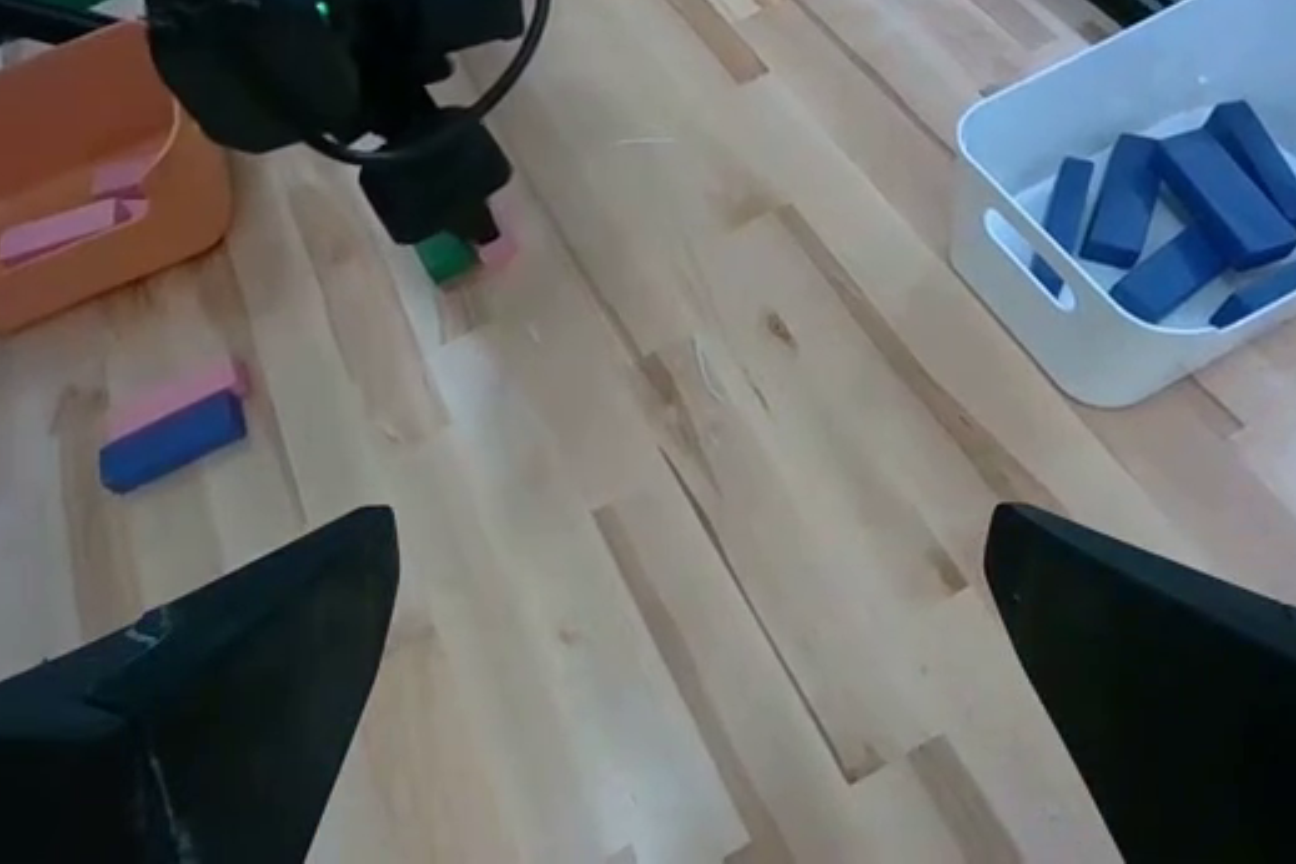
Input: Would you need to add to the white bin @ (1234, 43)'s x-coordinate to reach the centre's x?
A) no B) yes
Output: A
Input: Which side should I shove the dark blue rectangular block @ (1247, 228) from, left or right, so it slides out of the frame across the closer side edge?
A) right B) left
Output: B
